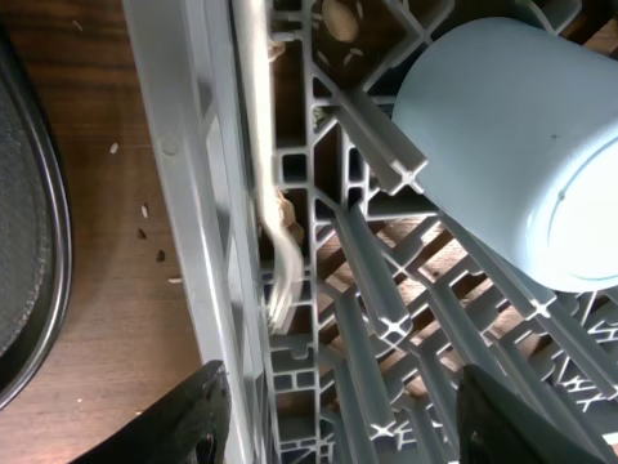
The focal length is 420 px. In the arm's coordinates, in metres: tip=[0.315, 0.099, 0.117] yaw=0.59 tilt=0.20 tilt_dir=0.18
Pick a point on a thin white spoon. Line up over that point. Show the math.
Thin white spoon: pixel (271, 193)
Spot straight below the gripper: (293, 192)
Gap right in the image ≈ -0.010 m
Gap up in the image ≈ -0.001 m
Image right, in the arm's axes = (cos(yaw), sin(yaw)) = (cos(0.59), sin(0.59)) = (0.831, 0.556)
Image up, in the arm's axes = (-sin(yaw), cos(yaw)) = (-0.556, 0.831)
Move = gap right · image right + gap up · image up = -0.010 · (0.831, 0.556) + (-0.001) · (-0.556, 0.831) = (-0.008, -0.006) m
Goal = tip + move = (0.315, 0.099) + (-0.008, -0.006) = (0.307, 0.093) m
Distance to move = √((-0.008)² + (-0.006)²) = 0.010 m
Lined up before the move (within 0.02 m)? 0.010 < 0.02, so yes
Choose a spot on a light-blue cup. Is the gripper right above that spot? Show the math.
Light-blue cup: pixel (560, 154)
Spot straight below the gripper: (293, 192)
Gap right in the image ≈ 0.061 m
Gap up in the image ≈ 0.044 m
Image right, in the arm's axes = (cos(yaw), sin(yaw)) = (cos(0.59), sin(0.59)) = (0.831, 0.556)
Image up, in the arm's axes = (-sin(yaw), cos(yaw)) = (-0.556, 0.831)
Move = gap right · image right + gap up · image up = 0.061 · (0.831, 0.556) + 0.044 · (-0.556, 0.831) = (0.026, 0.070) m
Goal = tip + move = (0.315, 0.099) + (0.026, 0.070) = (0.341, 0.169) m
Distance to move = √(0.026² + 0.070²) = 0.075 m
Lined up (within 0.02 m)? 0.075 ≥ 0.02, so no
